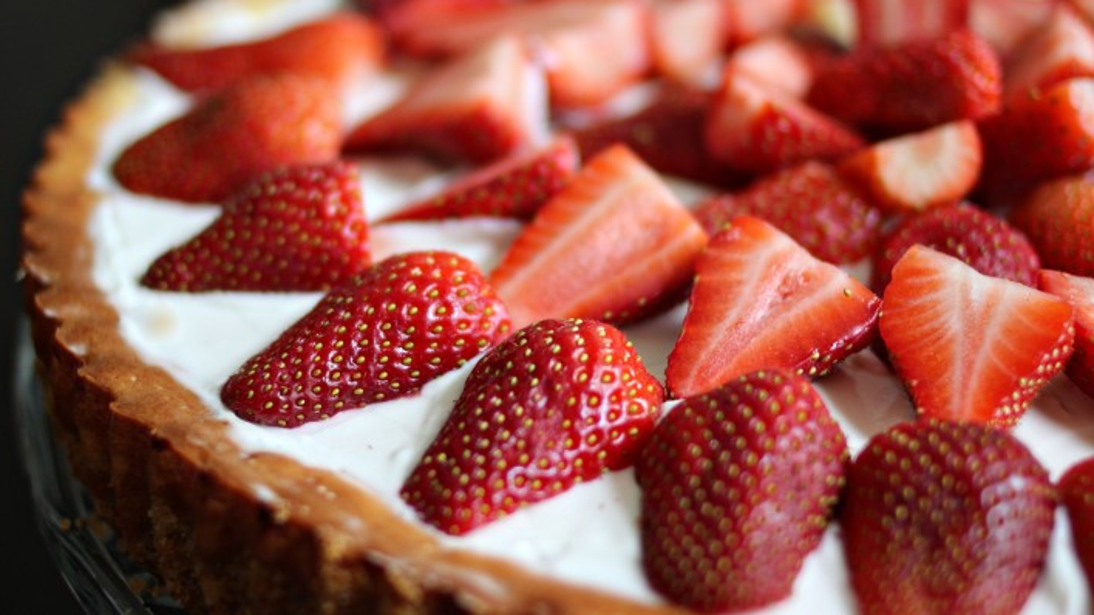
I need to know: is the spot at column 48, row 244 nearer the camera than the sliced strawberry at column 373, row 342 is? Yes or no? no
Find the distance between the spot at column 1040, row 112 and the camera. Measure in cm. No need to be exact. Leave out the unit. 25
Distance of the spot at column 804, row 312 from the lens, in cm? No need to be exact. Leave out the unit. 23
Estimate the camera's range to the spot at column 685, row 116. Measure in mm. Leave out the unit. 283
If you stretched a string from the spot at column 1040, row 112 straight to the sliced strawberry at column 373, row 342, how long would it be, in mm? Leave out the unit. 90
